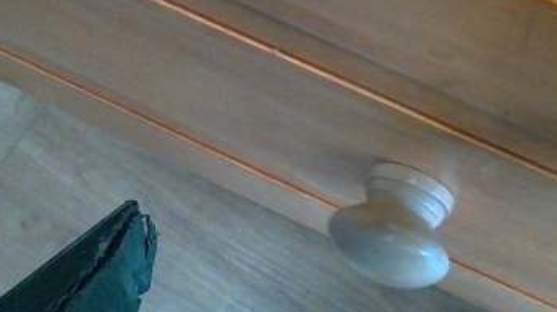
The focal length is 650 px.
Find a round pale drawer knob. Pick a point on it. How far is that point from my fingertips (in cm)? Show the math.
Where the fingertips would meet: pixel (396, 215), depth: about 10.0 cm
Round pale drawer knob: pixel (386, 236), depth: about 11.1 cm
Ahead = object depth - fingertip depth = 11.1 - 10.0 = 1.1 cm
Right of the fingertips: about -0.1 cm
Down from the fingertips: about 0.6 cm
Total distance = sqrt(ahead^2 + right^2 + down^2) = sqrt(1.1^2 + (-0.1)^2 + 0.6^2) = 1.3 cm
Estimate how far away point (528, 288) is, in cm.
14.7
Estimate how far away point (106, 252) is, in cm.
8.4
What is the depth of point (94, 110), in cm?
18.1
